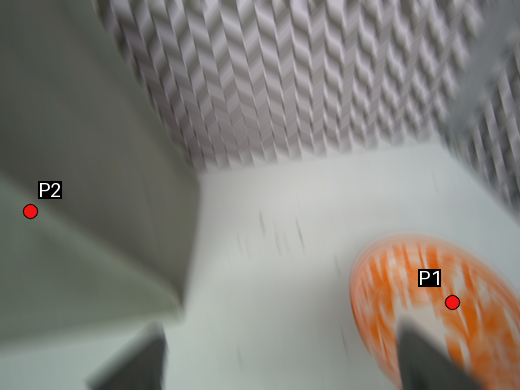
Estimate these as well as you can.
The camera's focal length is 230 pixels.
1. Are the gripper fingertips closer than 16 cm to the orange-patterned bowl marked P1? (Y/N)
N
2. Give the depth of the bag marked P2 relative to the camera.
13.6 cm
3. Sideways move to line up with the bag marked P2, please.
Left: 14.5 cm
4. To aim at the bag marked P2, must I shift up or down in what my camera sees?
Up
